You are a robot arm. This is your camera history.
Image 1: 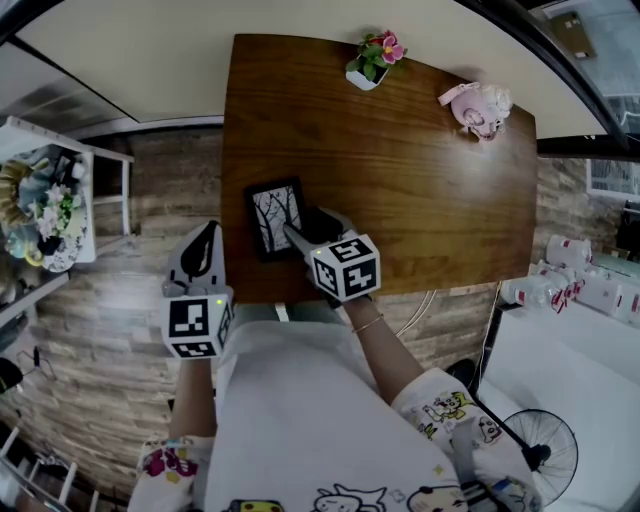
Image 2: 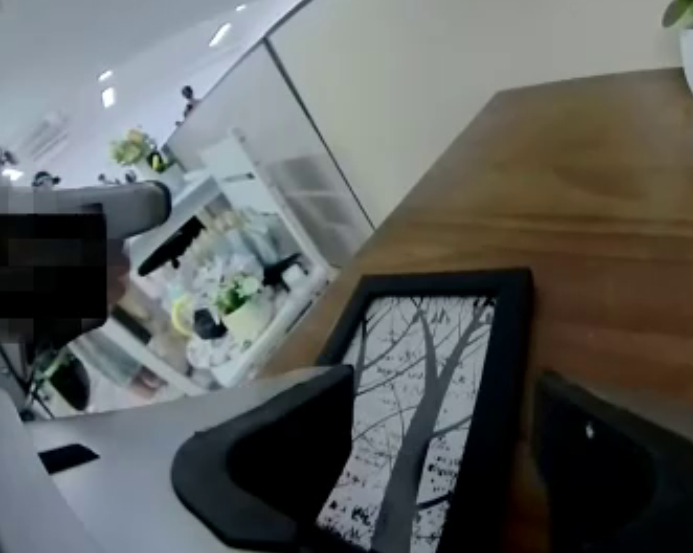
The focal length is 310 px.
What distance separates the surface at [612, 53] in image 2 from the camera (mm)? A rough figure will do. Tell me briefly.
Maybe 216 mm.
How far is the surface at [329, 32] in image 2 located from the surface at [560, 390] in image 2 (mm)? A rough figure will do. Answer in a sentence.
The distance is about 638 mm.
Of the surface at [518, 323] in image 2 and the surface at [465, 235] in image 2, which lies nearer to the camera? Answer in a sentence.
The surface at [518, 323] in image 2 is closest.
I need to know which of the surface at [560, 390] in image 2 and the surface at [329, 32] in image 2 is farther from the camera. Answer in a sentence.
That would be the surface at [329, 32] in image 2.
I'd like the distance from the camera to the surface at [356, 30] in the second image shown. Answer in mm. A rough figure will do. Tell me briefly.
444 mm from the camera.
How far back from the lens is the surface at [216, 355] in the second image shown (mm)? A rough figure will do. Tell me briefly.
800 mm from the camera.
